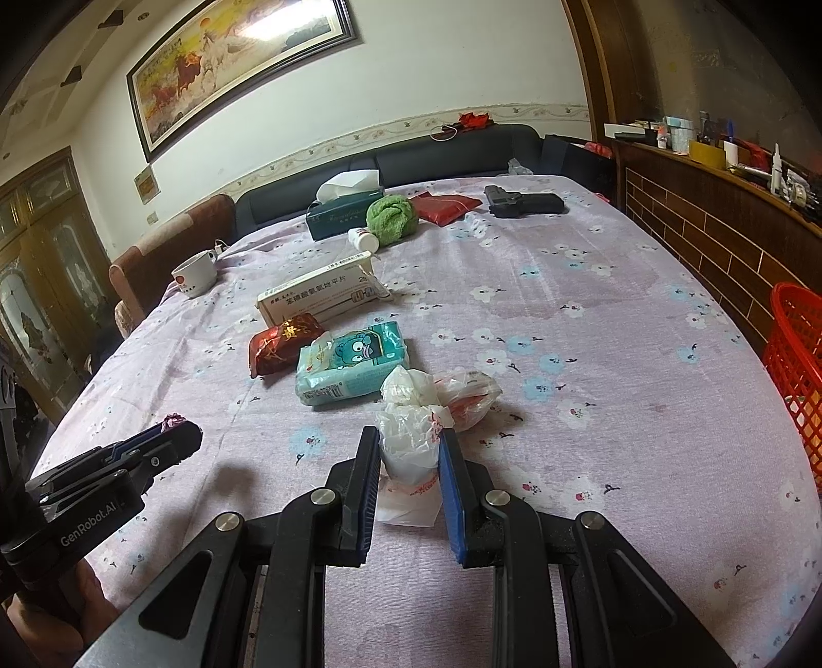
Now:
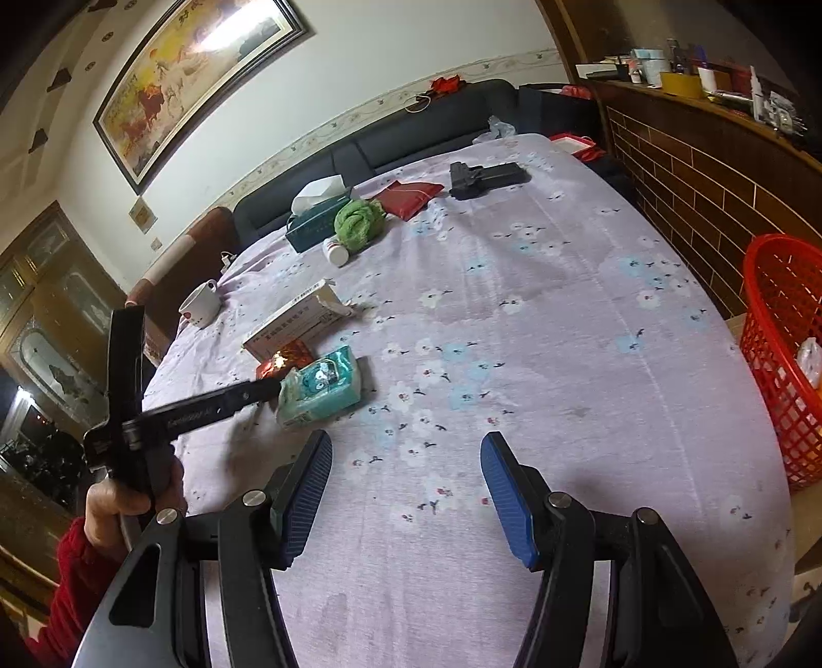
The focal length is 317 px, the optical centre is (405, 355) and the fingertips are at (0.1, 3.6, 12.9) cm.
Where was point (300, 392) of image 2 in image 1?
[331, 362]
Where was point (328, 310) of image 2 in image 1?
[364, 287]
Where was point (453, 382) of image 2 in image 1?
[523, 372]
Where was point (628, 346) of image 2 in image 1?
[686, 356]
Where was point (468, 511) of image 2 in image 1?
[563, 509]
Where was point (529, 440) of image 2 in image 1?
[618, 433]
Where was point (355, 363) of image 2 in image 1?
[404, 342]
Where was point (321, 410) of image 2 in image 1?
[359, 385]
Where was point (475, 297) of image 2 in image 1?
[532, 299]
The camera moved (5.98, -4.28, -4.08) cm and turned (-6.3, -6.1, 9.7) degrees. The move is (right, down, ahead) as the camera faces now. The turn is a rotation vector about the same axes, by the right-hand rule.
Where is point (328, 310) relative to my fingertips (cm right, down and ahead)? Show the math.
Same point in image 1: (364, 287)
Lens distortion: small
With the camera's turn undone = (364, 287) rotated by (6.3, 6.1, -9.7) degrees = (383, 256)
Disparity in x = 383 - 328 = 55 px
Pixels from centre = 383 - 405 = -22 px
Depth = (focal length · move right - pixels from centre · move ahead) / disparity = (317 · 5.98 - (-22) · (-4.08)) / 55 = (1895.66 - 89.76) / 55 = 1805.9 / 55 = 32.8 cm
Right of the camera ≈ -8.2 cm
Down from the camera ≈ -4.7 cm
From the fingertips = (right, down, depth) - fingertips = (-8.2, -4.7, 32.8) - (0.1, 3.6, 12.9) = (-8.3, -8.3, 19.9) cm
Between the fingers? no
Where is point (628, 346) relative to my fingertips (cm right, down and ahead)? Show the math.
Same point in image 1: (686, 356)
Lens distortion: too large to triangulate
Estimated depth ≈ 16.9 cm
Right of the camera ≈ 14.6 cm
Down from the camera ≈ -0.6 cm
From the fingertips = (right, down, depth) - fingertips = (14.6, -0.6, 16.9) - (0.1, 3.6, 12.9) = (14.5, -4.2, 4.0) cm
Between the fingers? no
